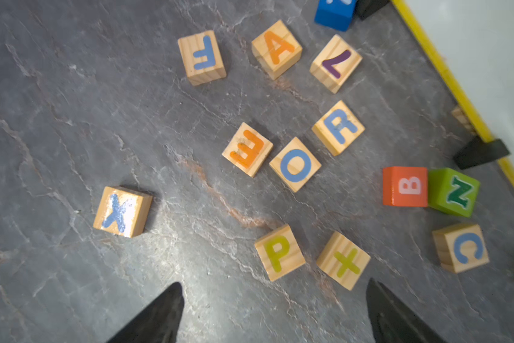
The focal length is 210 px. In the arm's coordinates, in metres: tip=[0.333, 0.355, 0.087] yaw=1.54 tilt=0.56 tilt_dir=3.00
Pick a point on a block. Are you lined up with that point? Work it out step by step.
Block: pixel (124, 205)
Where the gripper would land: (268, 259)
Gap right in the picture ~ -0.107 m
Gap up in the picture ~ 0.037 m
Picture right, in the arm's axes = (cos(yaw), sin(yaw)) = (cos(1.54), sin(1.54)) = (0.031, 1.000)
Picture up, in the arm's axes = (-sin(yaw), cos(yaw)) = (-1.000, 0.031)
Move = gap right * picture right + gap up * picture up = -0.107 * (0.031, 1.000) + 0.037 * (-1.000, 0.031) = (-0.040, -0.106) m
Target = tip + move = (0.333, 0.355) + (-0.040, -0.106) = (0.293, 0.249) m
Distance to move = sqrt((-0.040)**2 + (-0.106)**2) = 0.113 m
Lined up (within 0.02 m)? 0.113 >= 0.02, so no
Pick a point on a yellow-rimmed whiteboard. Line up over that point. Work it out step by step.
Yellow-rimmed whiteboard: pixel (493, 45)
Where the gripper would land: (268, 259)
Gap right in the picture ~ 0.152 m
Gap up in the picture ~ 0.141 m
Picture right, in the arm's axes = (cos(yaw), sin(yaw)) = (cos(1.54), sin(1.54)) = (0.031, 1.000)
Picture up, in the arm's axes = (-sin(yaw), cos(yaw)) = (-1.000, 0.031)
Move = gap right * picture right + gap up * picture up = 0.152 * (0.031, 1.000) + 0.141 * (-1.000, 0.031) = (-0.136, 0.156) m
Target = tip + move = (0.333, 0.355) + (-0.136, 0.156) = (0.197, 0.511) m
Distance to move = sqrt((-0.136)**2 + 0.156**2) = 0.207 m
Lined up before the move (within 0.02 m)? 0.207 >= 0.02, so no
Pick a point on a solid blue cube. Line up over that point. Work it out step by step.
Solid blue cube: pixel (334, 14)
Where the gripper would land: (268, 259)
Gap right in the picture ~ 0.052 m
Gap up in the picture ~ 0.183 m
Picture right, in the arm's axes = (cos(yaw), sin(yaw)) = (cos(1.54), sin(1.54)) = (0.031, 1.000)
Picture up, in the arm's axes = (-sin(yaw), cos(yaw)) = (-1.000, 0.031)
Move = gap right * picture right + gap up * picture up = 0.052 * (0.031, 1.000) + 0.183 * (-1.000, 0.031) = (-0.181, 0.058) m
Target = tip + move = (0.333, 0.355) + (-0.181, 0.058) = (0.152, 0.413) m
Distance to move = sqrt((-0.181)**2 + 0.058**2) = 0.190 m
Lined up before the move (within 0.02 m)? 0.190 >= 0.02, so no
